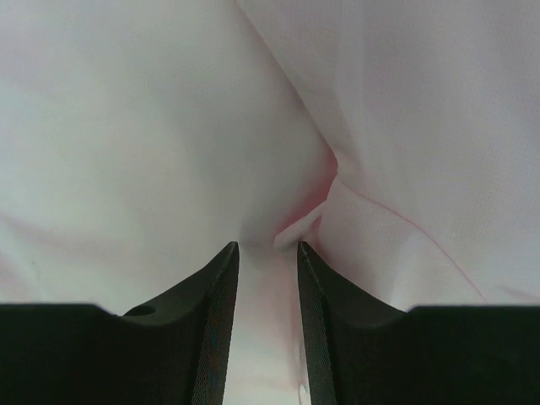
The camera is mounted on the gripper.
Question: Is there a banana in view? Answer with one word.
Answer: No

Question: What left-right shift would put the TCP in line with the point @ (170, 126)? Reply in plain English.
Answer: It comes to 4.2 cm to the left.

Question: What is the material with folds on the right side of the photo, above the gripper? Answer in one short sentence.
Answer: It is a piece of pale, pinkish fabric.

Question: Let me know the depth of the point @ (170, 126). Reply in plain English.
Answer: Approximately 14.3 cm.

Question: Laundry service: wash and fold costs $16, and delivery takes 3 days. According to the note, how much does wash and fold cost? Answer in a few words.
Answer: It costs $16.

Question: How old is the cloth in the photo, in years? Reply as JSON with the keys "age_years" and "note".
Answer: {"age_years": null, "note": "The cloth's age can't be told from the photo."}

